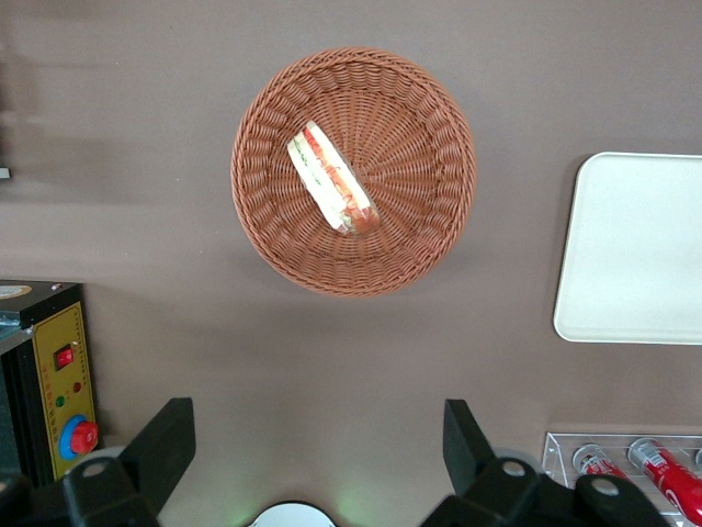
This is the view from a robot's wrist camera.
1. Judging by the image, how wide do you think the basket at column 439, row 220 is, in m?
0.291 m.
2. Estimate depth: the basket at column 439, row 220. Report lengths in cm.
54.5 cm.
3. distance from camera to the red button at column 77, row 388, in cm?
58.5 cm.
